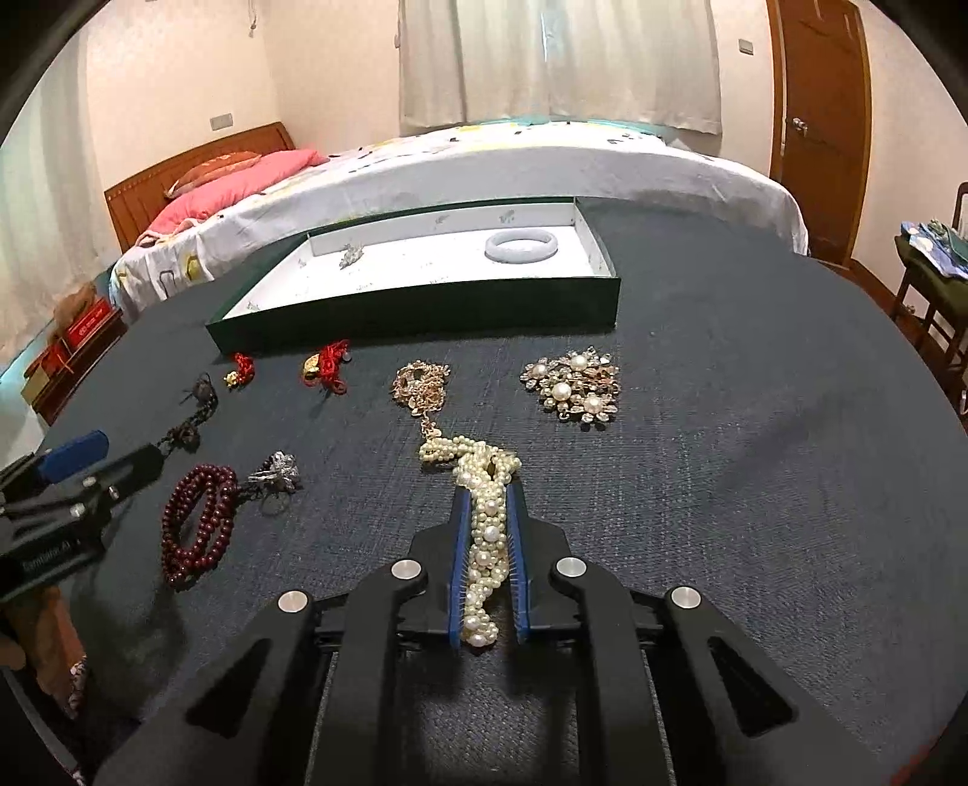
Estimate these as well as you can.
depth of the pearl brooch (inches) = 7
camera range to the desk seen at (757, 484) (inches) = 5
